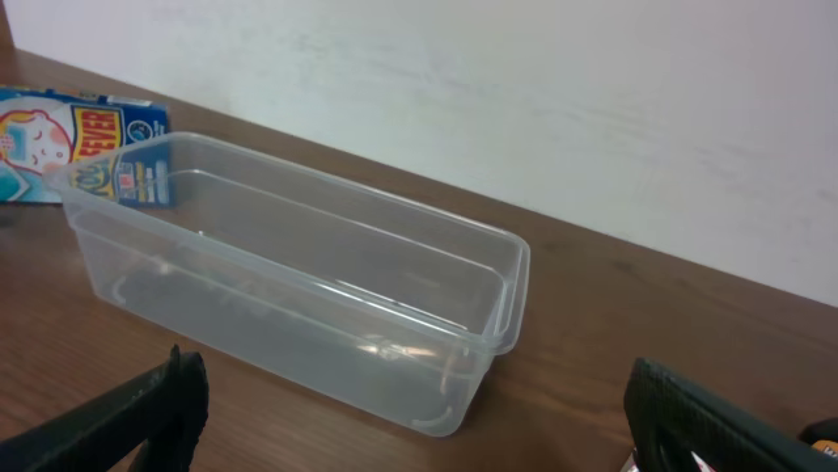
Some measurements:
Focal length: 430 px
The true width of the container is 15 centimetres.
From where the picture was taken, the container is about 39 centimetres away.
